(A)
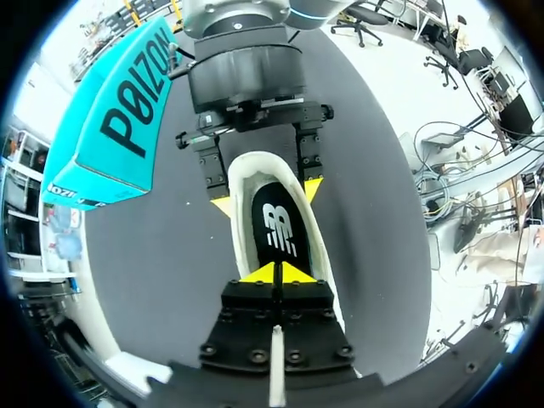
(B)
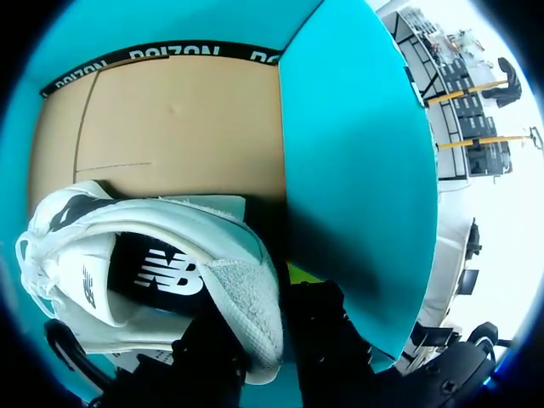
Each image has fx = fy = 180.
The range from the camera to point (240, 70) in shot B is seven inches.
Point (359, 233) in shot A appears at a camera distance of nine inches.
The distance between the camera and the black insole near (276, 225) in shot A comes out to seven inches.
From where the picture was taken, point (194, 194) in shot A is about nine inches away.
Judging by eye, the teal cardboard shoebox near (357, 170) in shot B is three inches from the camera.
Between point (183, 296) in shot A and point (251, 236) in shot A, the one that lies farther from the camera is point (183, 296) in shot A.
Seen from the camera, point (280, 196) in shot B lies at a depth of seven inches.
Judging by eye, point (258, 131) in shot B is seven inches from the camera.
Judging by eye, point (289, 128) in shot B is seven inches from the camera.
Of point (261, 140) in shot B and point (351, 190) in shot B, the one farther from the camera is point (261, 140) in shot B.
